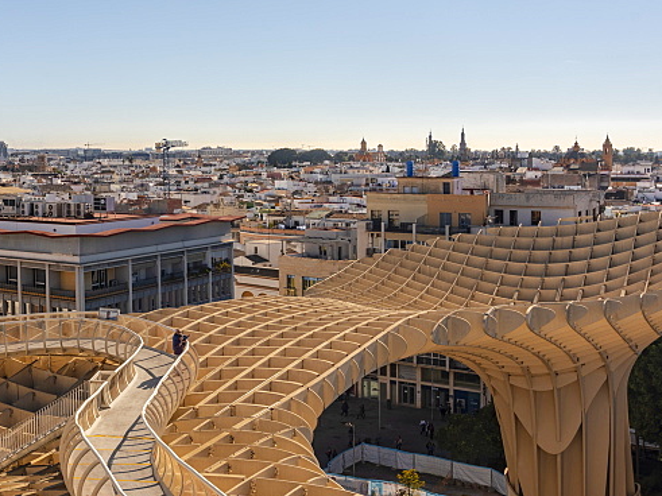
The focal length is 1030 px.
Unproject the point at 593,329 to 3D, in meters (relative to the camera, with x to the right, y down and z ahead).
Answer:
(8.26, 2.61, 33.60)

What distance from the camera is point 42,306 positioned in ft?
169

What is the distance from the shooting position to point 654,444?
5271 centimetres

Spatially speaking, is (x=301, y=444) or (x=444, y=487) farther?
(x=444, y=487)

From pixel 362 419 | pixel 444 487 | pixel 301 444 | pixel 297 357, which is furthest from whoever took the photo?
pixel 362 419

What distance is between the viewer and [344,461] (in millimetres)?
50219

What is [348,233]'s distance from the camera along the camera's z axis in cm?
7326

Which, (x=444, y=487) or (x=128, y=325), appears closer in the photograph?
(x=128, y=325)

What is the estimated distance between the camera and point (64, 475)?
705 inches

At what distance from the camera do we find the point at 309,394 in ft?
78.6

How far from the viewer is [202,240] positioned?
59.4 meters

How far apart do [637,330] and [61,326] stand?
18.7 m

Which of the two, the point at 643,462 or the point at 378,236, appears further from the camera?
the point at 378,236

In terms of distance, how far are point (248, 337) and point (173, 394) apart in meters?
7.92

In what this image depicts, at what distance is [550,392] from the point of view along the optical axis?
3972 cm

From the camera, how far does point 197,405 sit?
23372 millimetres

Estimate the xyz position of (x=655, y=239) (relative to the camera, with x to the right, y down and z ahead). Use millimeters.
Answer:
(12288, -281, 40896)

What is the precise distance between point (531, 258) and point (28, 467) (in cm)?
2590

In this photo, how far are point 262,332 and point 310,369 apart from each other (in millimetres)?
4863

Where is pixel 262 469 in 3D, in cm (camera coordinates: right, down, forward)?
(-126, 407, 1873)

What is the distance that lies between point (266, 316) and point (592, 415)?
14004 millimetres

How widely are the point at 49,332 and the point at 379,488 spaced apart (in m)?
17.5

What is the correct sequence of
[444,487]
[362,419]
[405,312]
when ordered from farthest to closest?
[362,419], [444,487], [405,312]
